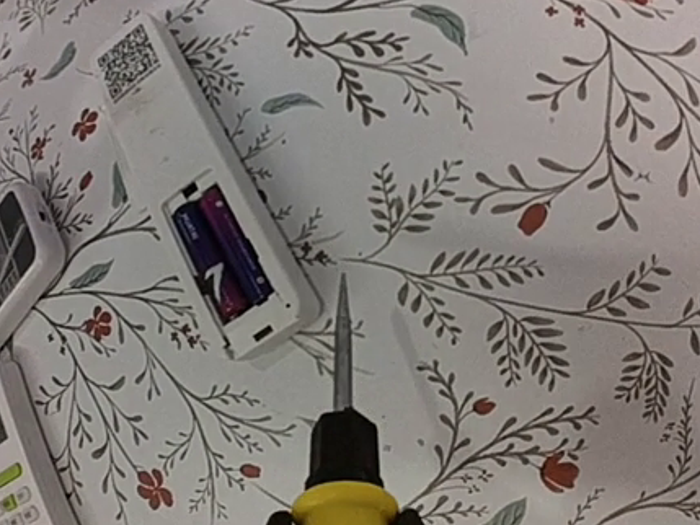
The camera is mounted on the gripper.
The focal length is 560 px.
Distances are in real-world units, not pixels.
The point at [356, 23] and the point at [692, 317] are 15.6 centimeters apart.
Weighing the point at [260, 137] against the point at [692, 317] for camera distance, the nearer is the point at [692, 317].
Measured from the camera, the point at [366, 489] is 8.6 centimeters away.
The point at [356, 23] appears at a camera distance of 19.7 centimeters.
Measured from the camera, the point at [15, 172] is 25.6 centimeters away.
